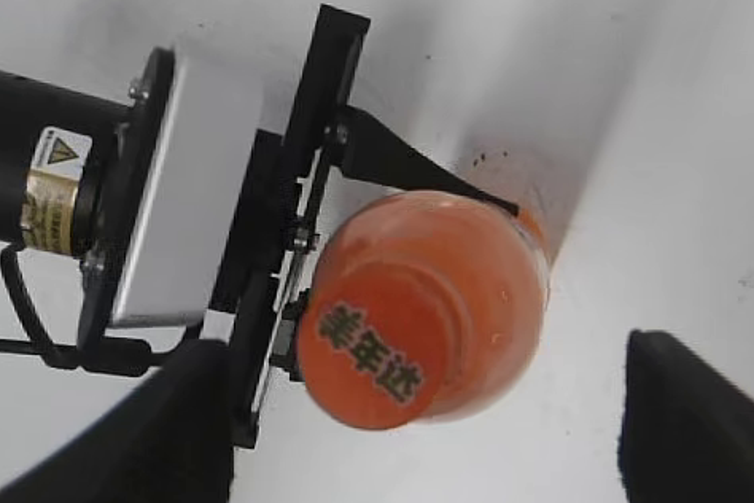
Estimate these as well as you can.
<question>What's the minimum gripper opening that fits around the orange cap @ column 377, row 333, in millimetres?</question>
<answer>About 30 millimetres across.</answer>
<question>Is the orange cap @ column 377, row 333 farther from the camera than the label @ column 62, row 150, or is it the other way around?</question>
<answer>The label is the farther one.</answer>
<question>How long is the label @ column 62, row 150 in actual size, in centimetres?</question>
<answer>About 4.0 centimetres.</answer>
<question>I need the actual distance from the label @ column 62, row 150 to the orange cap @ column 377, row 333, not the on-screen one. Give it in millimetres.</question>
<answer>Straight line: 158 millimetres.</answer>
